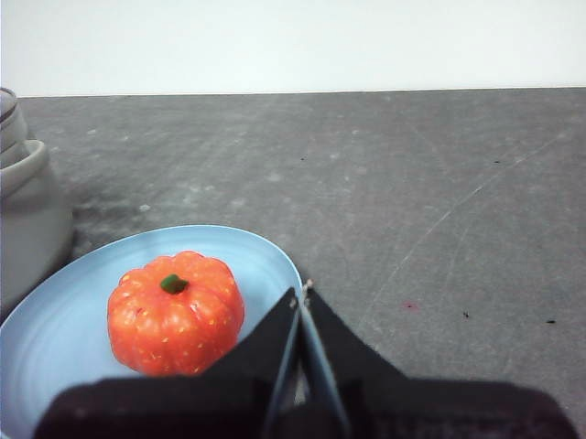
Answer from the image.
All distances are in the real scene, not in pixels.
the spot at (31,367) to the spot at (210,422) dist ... 27.6 cm
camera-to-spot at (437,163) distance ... 47.5 cm
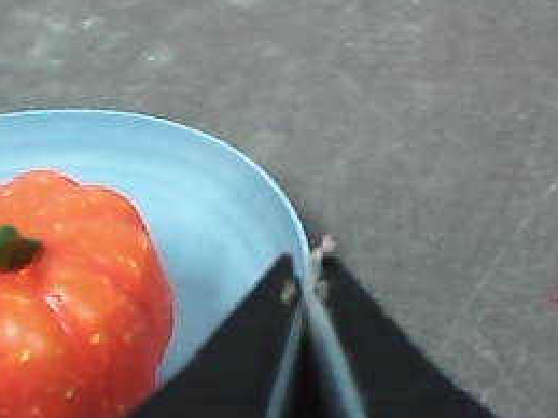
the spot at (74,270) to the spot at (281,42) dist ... 21.5 cm
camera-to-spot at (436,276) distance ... 31.0 cm
